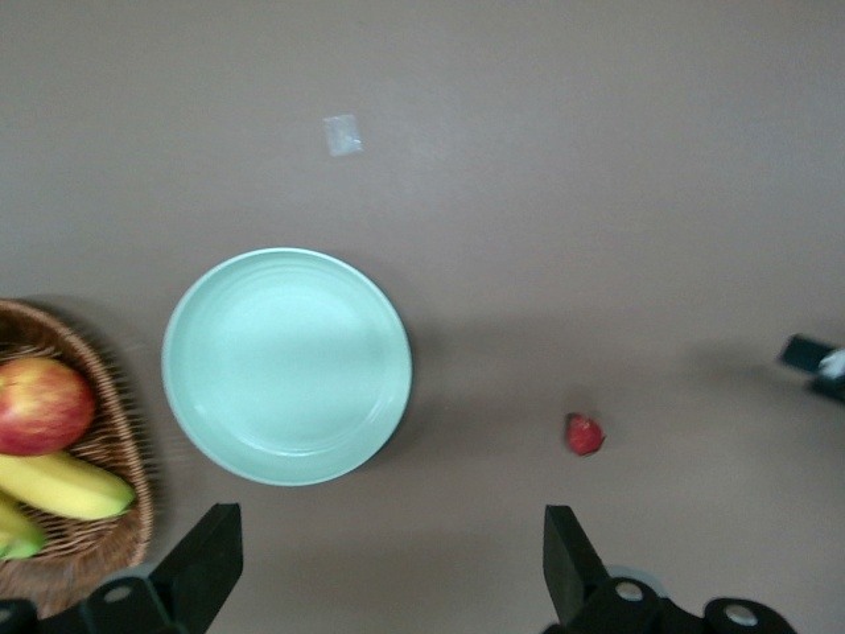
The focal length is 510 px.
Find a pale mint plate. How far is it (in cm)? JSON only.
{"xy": [285, 355], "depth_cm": 42.6}
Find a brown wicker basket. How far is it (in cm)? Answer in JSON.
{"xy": [83, 551], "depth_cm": 44.2}
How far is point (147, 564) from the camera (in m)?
0.46
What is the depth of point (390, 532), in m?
0.46
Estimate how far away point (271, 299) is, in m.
0.42
